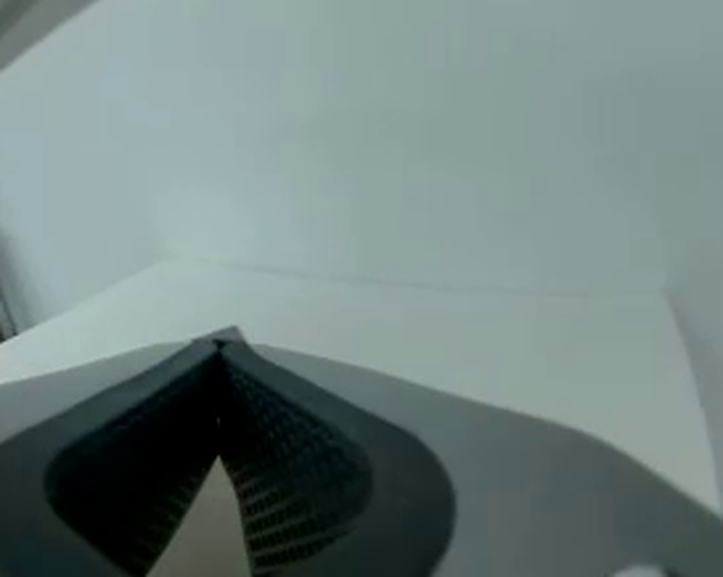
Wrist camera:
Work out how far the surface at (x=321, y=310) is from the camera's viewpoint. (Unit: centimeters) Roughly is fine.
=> Around 56 cm.
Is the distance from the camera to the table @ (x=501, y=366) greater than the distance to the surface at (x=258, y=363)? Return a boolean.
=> true
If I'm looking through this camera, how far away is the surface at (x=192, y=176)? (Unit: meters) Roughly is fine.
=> Close to 0.66 m.
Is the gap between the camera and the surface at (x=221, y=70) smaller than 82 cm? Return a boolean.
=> true
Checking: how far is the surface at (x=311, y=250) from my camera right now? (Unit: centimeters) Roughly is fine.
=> The depth is 63 cm.
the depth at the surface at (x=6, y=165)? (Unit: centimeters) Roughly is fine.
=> Looks like 103 cm.
